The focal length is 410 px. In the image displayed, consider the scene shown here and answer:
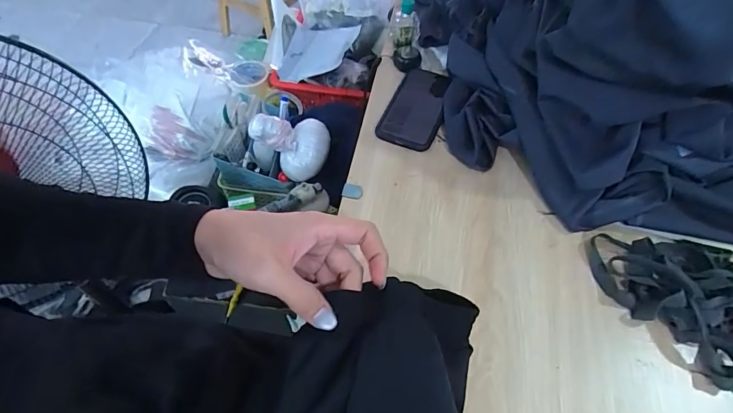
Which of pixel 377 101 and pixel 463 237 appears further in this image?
pixel 377 101

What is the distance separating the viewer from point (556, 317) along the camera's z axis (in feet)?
1.343

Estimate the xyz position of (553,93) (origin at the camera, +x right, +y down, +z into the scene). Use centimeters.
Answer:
(22.5, -13.6, 49.4)

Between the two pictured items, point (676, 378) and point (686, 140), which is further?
point (686, 140)

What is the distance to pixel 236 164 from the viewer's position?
0.815 metres

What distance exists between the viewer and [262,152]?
32.19 inches

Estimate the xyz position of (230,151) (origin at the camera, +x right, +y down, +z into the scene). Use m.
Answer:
(-0.275, -0.112, 0.831)

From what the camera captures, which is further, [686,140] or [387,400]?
[686,140]

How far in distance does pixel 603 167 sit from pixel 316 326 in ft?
1.241

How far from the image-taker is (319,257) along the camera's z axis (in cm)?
35.7

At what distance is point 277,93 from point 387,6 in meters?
0.357

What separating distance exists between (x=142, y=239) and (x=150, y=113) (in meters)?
1.023

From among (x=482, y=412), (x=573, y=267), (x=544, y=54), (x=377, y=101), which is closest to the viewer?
(x=482, y=412)

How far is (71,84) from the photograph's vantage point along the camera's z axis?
579mm

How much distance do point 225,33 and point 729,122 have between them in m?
2.311

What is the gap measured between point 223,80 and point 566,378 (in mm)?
1259

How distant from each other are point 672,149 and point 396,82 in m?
0.363

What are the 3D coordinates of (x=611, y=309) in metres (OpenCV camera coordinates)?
(0.253, 0.106, 0.423)

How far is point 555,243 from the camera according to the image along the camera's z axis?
0.467 meters

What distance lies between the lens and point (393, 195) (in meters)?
0.504

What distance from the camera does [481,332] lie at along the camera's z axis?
398 millimetres

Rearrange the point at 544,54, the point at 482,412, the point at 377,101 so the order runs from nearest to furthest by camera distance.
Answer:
the point at 482,412 → the point at 544,54 → the point at 377,101

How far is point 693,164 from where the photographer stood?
474mm
